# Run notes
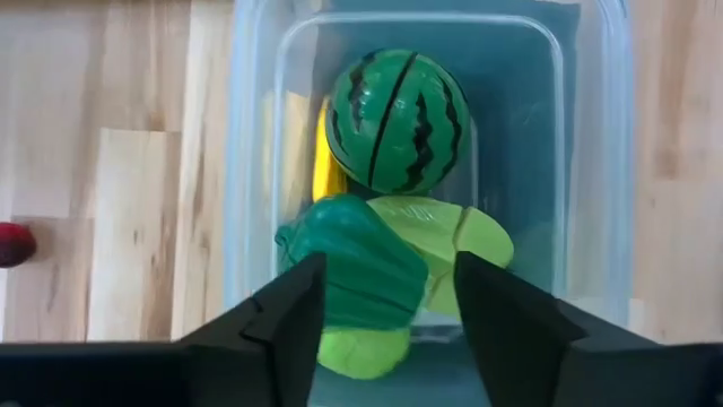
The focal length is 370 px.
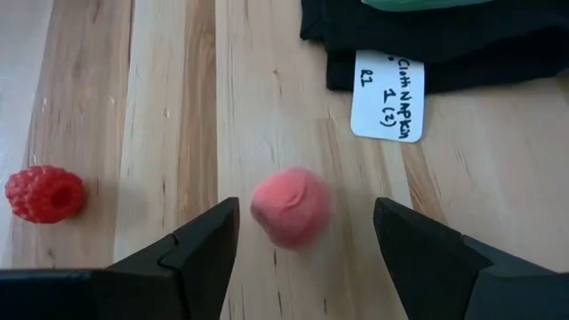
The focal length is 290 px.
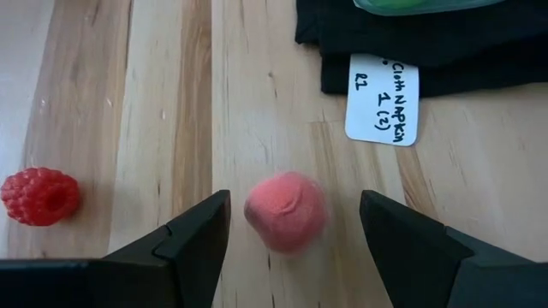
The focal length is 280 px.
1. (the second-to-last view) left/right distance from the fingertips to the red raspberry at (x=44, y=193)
left 10.3 centimeters
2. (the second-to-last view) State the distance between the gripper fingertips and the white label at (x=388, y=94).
7.5 centimeters
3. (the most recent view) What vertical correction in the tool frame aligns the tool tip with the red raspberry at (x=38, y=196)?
up 0.5 centimeters
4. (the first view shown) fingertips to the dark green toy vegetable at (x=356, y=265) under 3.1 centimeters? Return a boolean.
true
